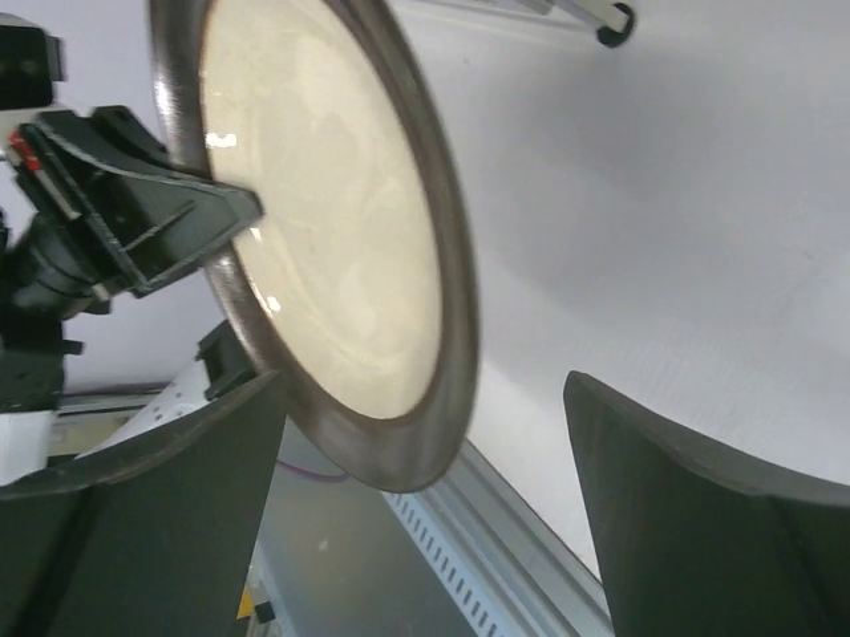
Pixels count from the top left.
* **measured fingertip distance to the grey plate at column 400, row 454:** 54 mm.
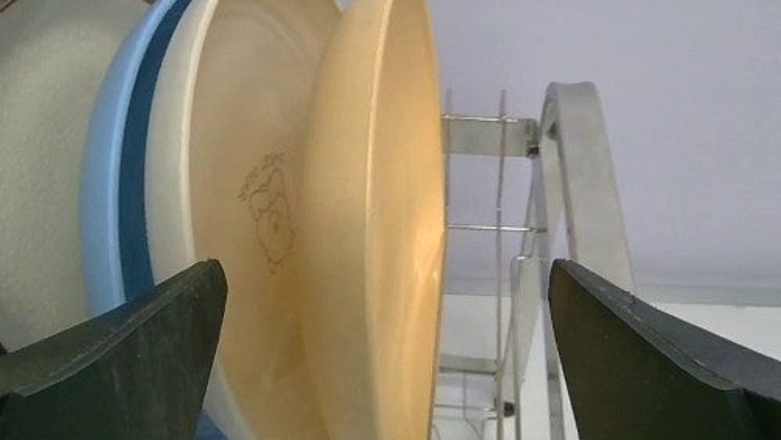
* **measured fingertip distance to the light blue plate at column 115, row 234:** 74 mm.
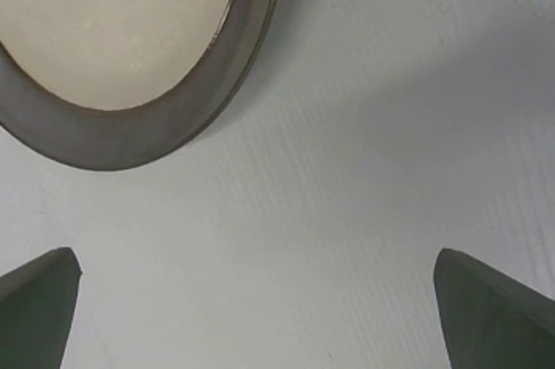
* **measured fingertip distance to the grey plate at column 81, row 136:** 175 mm.
